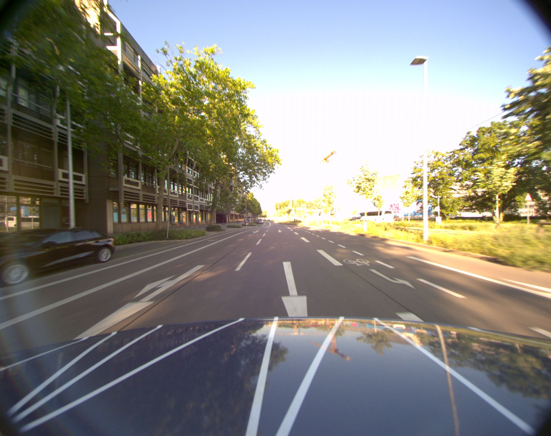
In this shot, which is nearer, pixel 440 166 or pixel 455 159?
pixel 455 159

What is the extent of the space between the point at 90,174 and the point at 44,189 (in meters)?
2.98

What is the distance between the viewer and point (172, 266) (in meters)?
7.42

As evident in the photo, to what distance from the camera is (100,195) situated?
53.7 feet

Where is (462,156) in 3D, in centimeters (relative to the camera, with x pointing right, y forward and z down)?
(2983, 3110, -1025)

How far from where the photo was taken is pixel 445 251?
7528mm

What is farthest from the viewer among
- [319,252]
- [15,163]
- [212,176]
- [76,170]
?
[212,176]

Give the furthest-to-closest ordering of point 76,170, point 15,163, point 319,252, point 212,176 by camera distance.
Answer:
point 212,176 → point 76,170 → point 15,163 → point 319,252

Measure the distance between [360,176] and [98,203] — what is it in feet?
72.6

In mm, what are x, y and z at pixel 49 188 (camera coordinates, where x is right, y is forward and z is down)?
(-16101, 13735, -2266)

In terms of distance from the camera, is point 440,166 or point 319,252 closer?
point 319,252

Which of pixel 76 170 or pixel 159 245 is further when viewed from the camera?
pixel 76 170

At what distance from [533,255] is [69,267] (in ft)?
46.3

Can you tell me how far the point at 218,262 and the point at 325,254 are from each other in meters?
4.51

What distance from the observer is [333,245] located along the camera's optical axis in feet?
34.9

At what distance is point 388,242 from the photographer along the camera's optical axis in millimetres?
10895

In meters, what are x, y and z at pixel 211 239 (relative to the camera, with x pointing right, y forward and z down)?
(-5.74, 17.10, 1.72)

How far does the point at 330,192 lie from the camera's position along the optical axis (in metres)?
25.8

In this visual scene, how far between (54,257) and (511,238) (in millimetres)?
14315

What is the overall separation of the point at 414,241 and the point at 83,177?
80.0 ft

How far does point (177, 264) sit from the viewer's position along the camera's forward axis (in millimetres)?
7643

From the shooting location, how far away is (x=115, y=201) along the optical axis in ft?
57.8

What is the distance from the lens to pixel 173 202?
84.2ft
